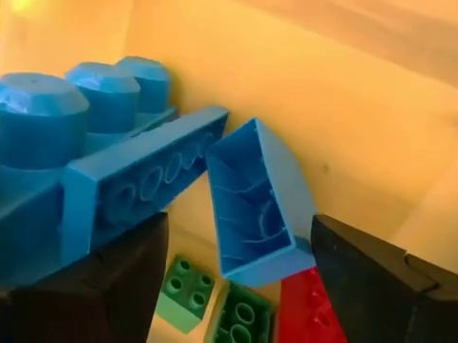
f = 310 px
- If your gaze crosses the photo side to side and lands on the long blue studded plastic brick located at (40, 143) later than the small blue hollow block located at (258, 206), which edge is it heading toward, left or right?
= left
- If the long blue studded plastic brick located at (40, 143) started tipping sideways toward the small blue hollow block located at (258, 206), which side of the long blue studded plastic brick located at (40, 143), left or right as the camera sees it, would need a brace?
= right
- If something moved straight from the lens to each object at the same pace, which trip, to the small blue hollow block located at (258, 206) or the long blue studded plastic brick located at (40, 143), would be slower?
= the small blue hollow block
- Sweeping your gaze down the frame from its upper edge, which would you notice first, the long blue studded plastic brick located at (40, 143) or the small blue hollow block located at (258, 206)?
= the long blue studded plastic brick
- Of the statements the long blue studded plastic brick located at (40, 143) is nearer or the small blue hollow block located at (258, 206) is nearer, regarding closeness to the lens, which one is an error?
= the small blue hollow block is nearer
